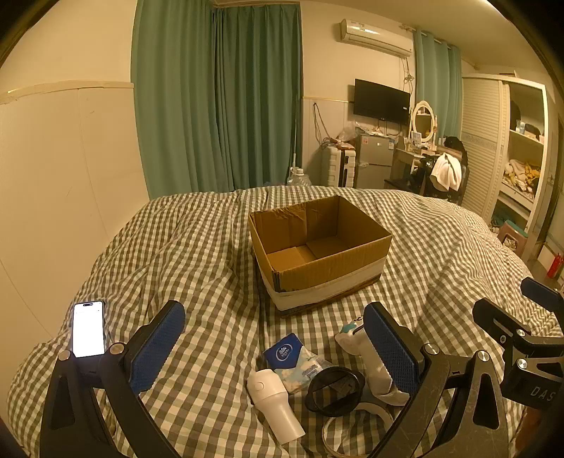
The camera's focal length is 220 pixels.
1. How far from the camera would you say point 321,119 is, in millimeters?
2052 mm.
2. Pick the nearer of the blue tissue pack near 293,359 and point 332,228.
The blue tissue pack near 293,359.
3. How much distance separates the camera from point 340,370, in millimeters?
209 mm.
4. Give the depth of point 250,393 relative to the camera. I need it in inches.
8.2 in.
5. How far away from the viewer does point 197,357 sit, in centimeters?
21.0 cm.
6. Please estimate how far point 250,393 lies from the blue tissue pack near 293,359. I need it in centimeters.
6.8 cm.
